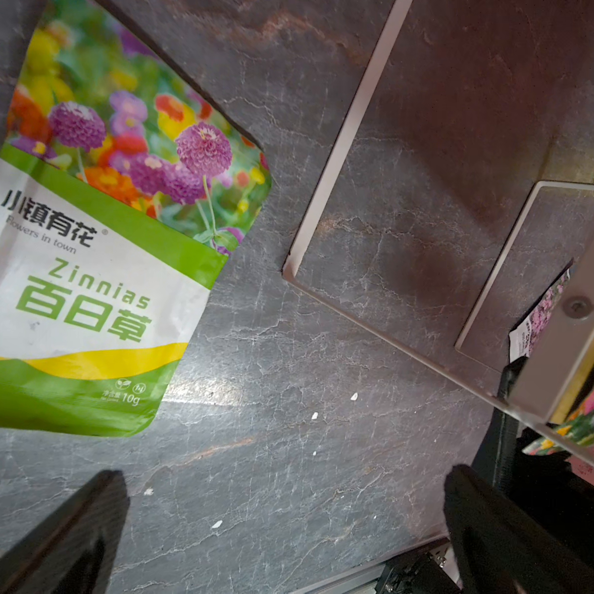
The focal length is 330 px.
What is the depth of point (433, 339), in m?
0.372
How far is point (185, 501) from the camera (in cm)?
25.0
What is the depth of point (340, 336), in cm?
28.6
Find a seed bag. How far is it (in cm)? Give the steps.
Location: (124, 186)
Edge pixels: (7, 426), (171, 68)
Size in pixels = √((171 − 7)² + (426 − 68)²) = 394 px
Physical size ≈ 17.4 cm
Depth = focal length × physical size / size in pixels = 330 × 17.4 / 394 = 14.6 cm
